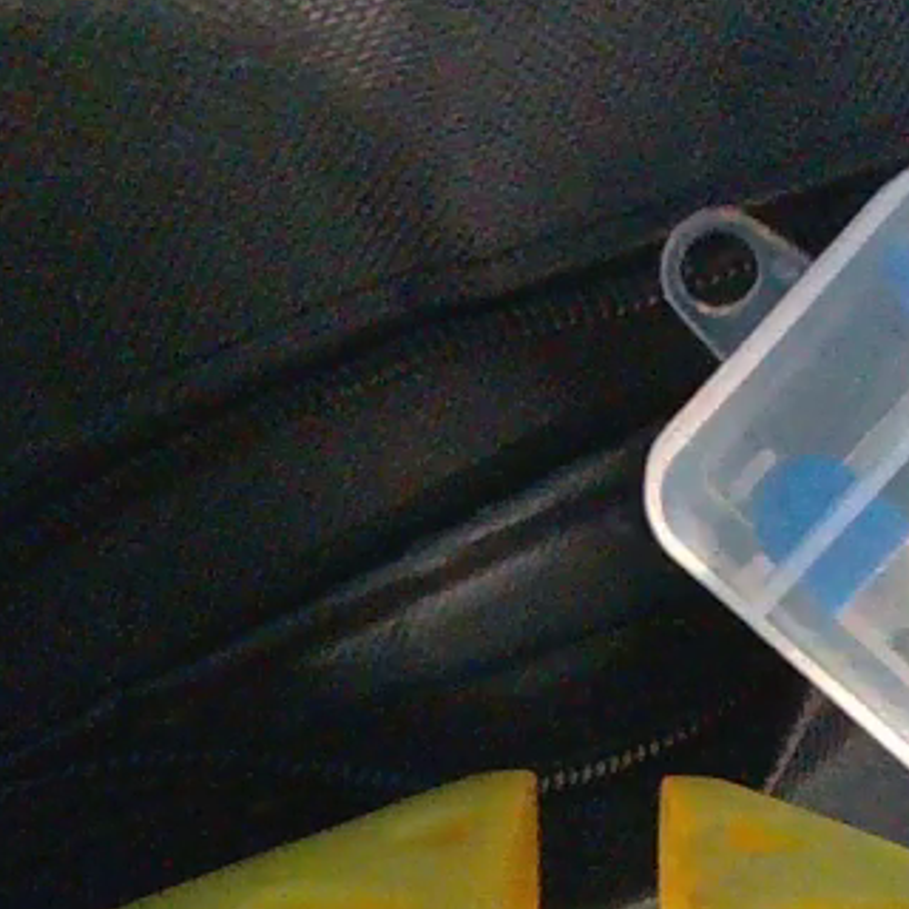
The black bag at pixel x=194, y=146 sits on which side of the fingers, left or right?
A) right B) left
B
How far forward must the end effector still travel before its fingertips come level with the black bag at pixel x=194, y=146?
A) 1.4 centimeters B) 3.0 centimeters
A
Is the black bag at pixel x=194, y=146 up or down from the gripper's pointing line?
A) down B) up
B
